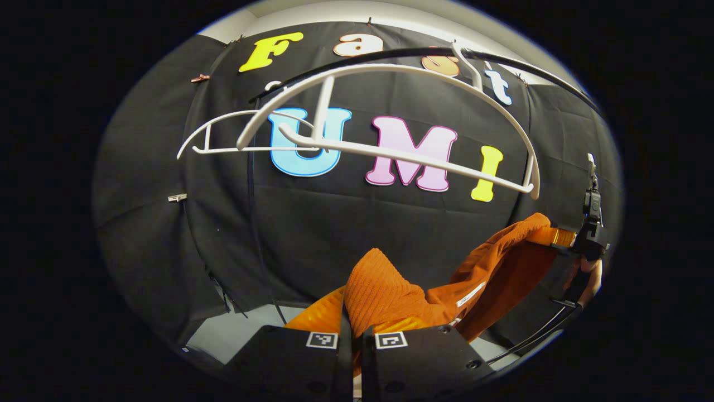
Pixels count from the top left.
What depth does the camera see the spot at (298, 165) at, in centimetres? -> Somewhere near 64.0 cm.
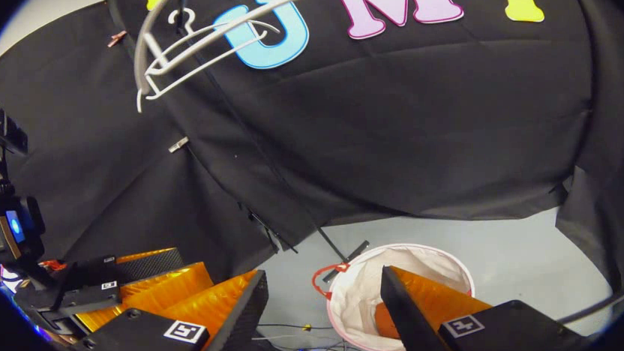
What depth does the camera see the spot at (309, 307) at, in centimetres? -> Somewhere near 110.1 cm.
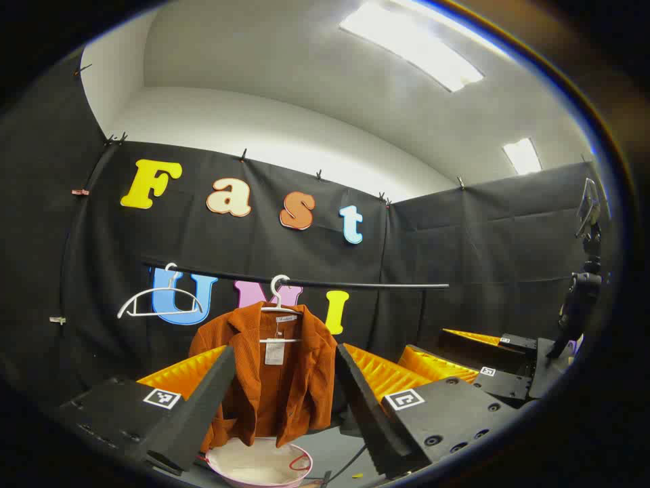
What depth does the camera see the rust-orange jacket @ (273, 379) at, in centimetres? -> Somewhere near 48.2 cm.
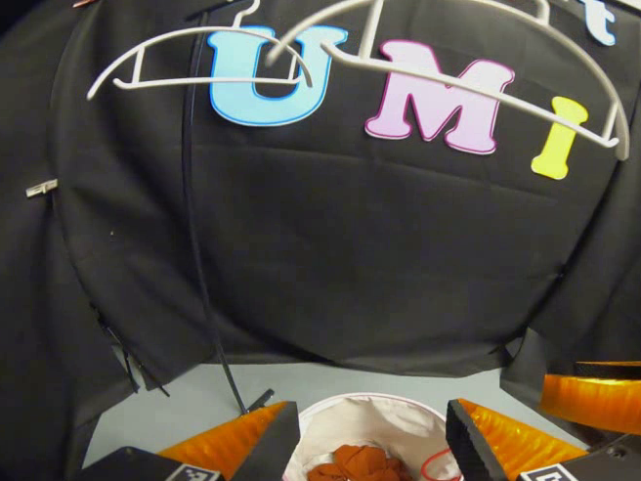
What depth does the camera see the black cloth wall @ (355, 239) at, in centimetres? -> Somewhere near 82.8 cm.
